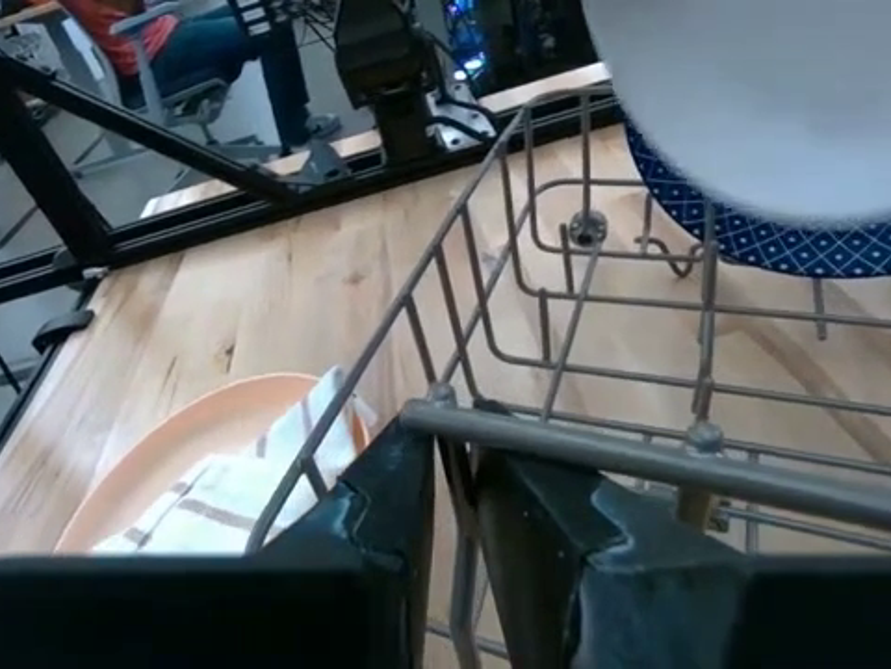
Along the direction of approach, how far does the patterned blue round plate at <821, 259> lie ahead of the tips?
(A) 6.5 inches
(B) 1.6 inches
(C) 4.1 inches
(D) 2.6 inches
(A)

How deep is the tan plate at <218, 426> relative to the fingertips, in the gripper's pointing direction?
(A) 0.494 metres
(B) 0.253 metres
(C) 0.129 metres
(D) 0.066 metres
(B)

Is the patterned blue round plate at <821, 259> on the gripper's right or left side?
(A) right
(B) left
(A)

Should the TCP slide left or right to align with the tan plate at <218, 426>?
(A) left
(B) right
(A)

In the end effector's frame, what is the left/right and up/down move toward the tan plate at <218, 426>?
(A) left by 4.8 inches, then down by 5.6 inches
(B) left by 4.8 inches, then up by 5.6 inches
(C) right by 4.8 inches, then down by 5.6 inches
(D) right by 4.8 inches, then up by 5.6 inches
(A)

